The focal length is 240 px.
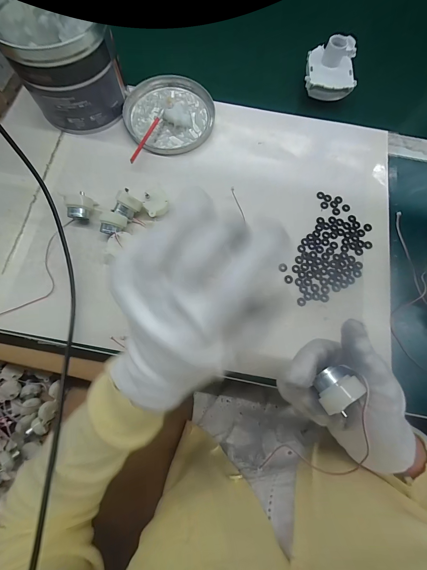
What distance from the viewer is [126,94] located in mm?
344

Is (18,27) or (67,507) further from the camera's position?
(18,27)

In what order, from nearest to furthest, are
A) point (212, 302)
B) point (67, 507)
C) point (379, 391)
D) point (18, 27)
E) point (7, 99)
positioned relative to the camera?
point (212, 302), point (379, 391), point (67, 507), point (18, 27), point (7, 99)

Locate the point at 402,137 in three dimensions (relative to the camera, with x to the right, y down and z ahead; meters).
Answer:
(0.279, -0.218, 0.353)

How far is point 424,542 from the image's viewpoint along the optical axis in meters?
0.162

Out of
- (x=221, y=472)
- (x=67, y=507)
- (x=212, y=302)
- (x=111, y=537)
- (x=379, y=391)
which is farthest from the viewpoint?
(x=111, y=537)

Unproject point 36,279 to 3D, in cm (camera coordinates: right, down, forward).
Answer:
(-21.3, -0.7, 28.7)

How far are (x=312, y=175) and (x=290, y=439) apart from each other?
13.52 inches

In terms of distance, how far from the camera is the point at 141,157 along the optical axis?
32.5 cm

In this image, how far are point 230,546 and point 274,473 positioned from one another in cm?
7.7

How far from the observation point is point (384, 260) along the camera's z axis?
308 millimetres

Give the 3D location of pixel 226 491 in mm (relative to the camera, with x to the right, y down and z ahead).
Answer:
(11, 183, 212)

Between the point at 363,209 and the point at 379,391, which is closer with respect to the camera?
the point at 379,391

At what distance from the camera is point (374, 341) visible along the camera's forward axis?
0.924 ft

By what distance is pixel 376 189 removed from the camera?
0.336 m

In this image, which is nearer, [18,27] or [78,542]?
[78,542]

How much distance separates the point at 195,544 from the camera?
0.577ft

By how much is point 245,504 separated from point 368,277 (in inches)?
10.80

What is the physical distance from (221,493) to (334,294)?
23.9cm

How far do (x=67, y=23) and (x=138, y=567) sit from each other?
1.988 ft

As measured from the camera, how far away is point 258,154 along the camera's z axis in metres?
0.341

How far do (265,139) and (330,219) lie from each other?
0.153 m

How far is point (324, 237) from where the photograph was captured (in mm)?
315
